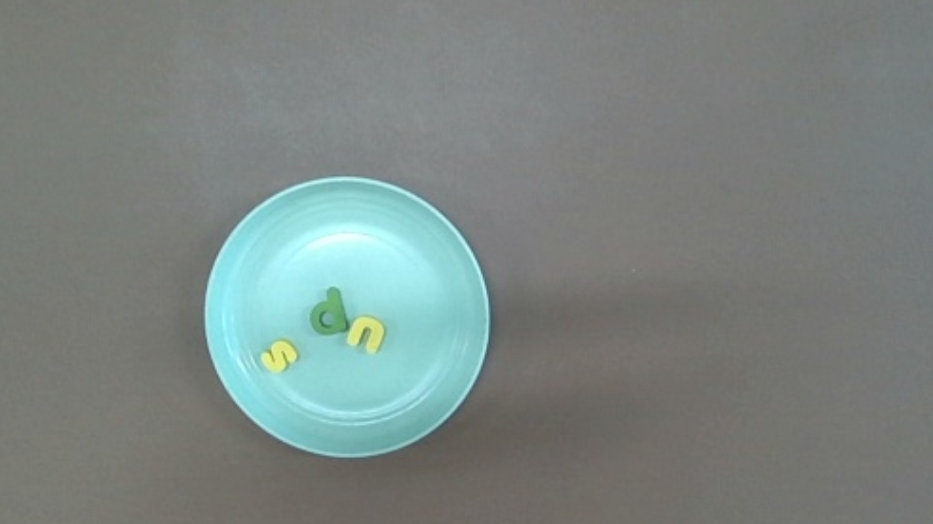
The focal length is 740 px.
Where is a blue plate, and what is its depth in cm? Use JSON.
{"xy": [346, 297], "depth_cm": 53.3}
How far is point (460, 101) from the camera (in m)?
0.512
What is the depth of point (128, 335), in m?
0.542
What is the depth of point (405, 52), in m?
0.506
